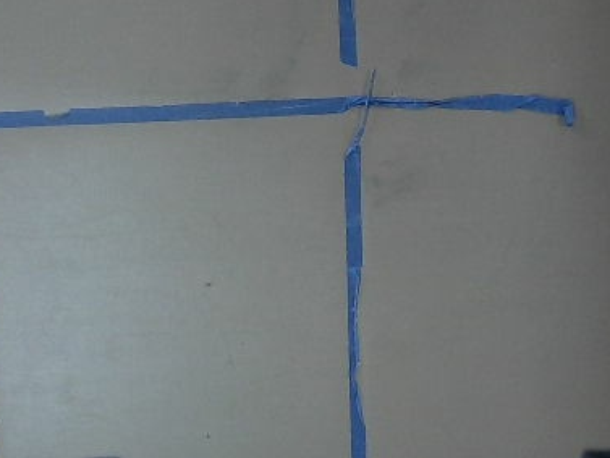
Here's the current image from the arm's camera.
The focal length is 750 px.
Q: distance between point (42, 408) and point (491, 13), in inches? 14.9 inches
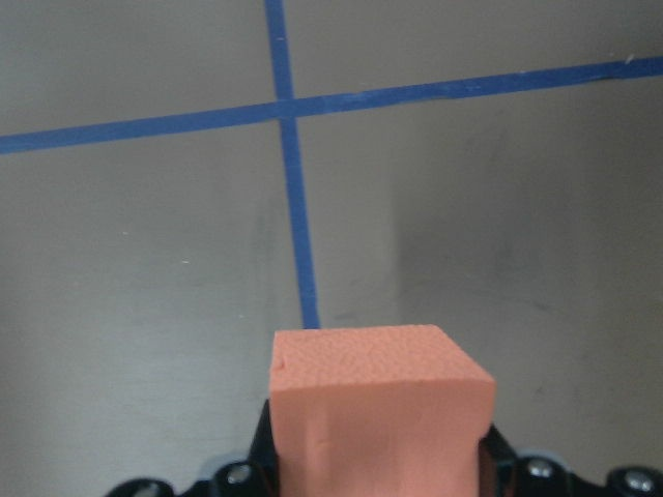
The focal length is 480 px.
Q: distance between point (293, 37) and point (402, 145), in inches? 3.3 inches
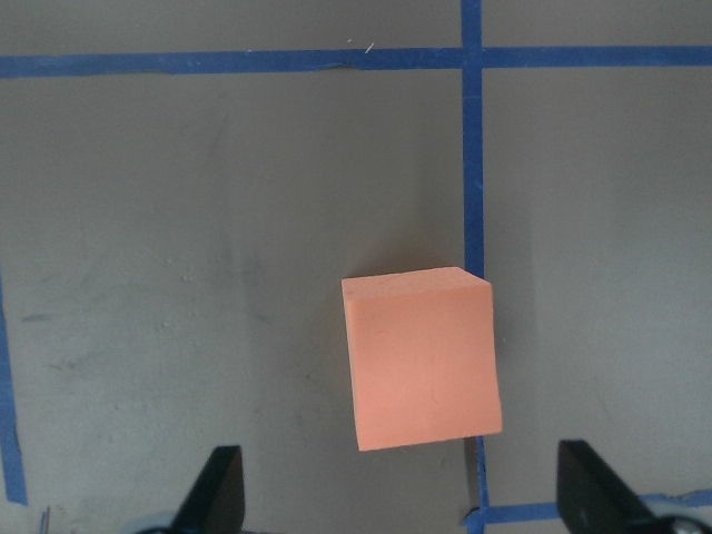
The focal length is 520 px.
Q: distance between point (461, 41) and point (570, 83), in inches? 2.3 inches
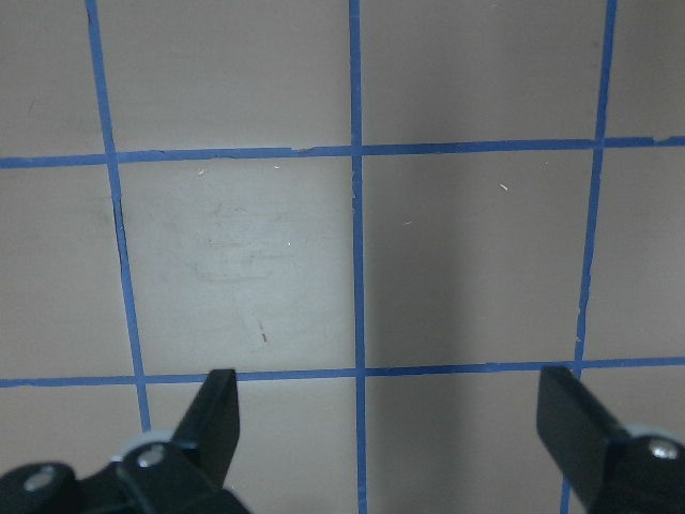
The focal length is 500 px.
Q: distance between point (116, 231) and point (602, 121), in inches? 19.6 inches
